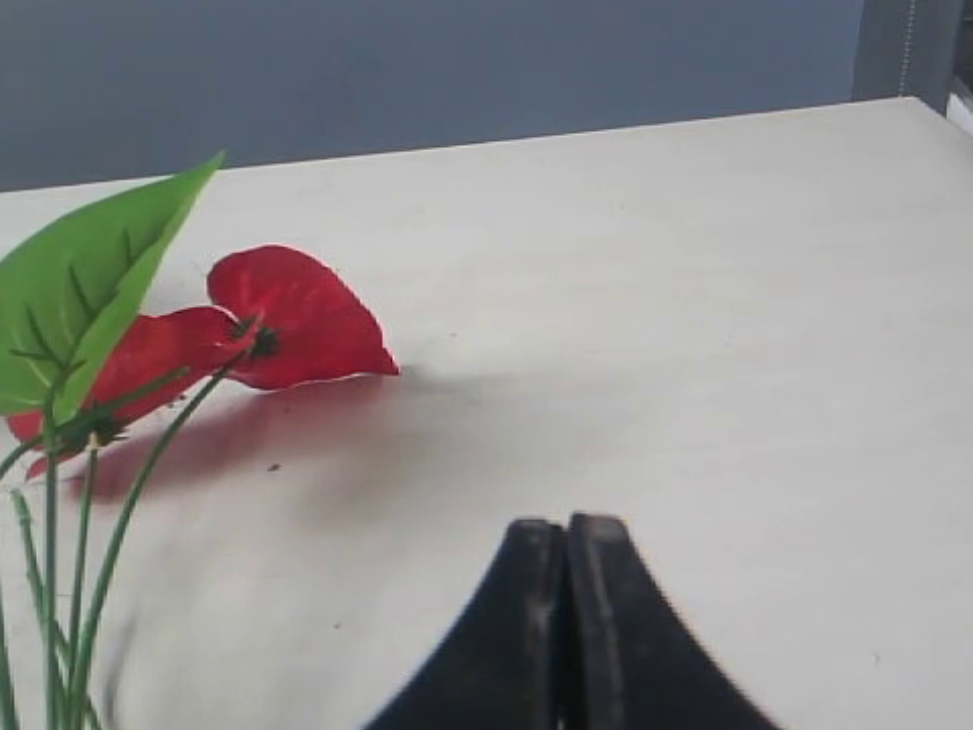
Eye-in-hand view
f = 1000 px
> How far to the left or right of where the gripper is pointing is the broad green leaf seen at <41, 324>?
6.3 inches left
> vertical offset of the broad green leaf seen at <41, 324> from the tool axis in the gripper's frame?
1.4 inches down
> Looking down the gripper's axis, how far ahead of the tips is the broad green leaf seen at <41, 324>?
7.4 inches
